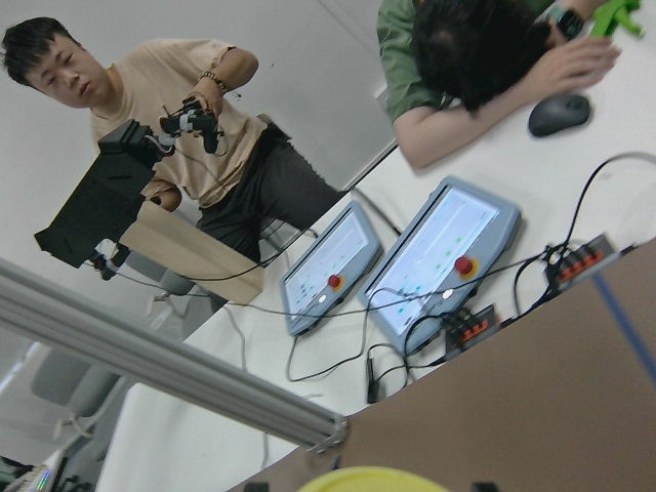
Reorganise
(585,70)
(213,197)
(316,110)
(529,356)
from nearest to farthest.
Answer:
(529,356) < (585,70) < (213,197) < (316,110)

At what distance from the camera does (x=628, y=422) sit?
412 mm

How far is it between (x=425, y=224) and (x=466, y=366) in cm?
36.4

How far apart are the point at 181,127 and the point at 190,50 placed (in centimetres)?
53.0

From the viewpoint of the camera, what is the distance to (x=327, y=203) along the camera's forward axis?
1.497 meters

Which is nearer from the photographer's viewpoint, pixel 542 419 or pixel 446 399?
pixel 542 419

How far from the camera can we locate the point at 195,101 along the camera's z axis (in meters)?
1.172

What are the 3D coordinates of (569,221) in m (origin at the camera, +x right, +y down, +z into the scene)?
(0.348, -0.033, 0.687)

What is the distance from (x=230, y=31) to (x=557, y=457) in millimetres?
2120

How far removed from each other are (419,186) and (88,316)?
0.721 meters

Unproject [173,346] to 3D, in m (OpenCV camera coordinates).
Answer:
(-0.172, 0.113, 0.523)

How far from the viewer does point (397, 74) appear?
102.0 centimetres

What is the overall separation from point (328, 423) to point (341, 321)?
36.3cm

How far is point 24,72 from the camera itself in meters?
1.314

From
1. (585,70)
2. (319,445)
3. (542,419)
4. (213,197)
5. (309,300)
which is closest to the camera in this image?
(542,419)

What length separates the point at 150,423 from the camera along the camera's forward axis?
1.465 metres

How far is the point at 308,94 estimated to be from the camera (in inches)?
90.77

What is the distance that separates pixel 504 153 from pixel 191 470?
3.288 ft

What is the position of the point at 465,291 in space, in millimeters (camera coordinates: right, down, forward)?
(210, 72, 728)

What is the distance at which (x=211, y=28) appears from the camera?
2089 millimetres

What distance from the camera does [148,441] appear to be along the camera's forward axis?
1.403 m

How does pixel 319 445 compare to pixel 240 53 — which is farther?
pixel 240 53

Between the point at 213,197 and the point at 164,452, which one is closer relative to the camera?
the point at 164,452
